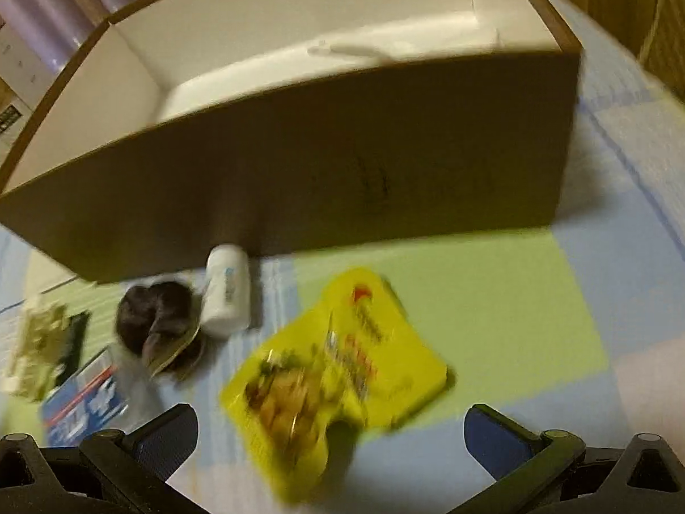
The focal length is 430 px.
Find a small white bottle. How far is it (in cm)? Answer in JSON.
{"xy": [225, 300], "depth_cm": 22.7}
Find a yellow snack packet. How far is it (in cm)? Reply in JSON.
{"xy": [351, 359], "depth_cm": 20.4}
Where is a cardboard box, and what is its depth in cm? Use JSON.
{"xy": [360, 80], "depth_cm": 13.4}
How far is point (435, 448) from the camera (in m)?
0.183
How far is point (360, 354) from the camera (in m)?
0.205
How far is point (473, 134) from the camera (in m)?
0.154
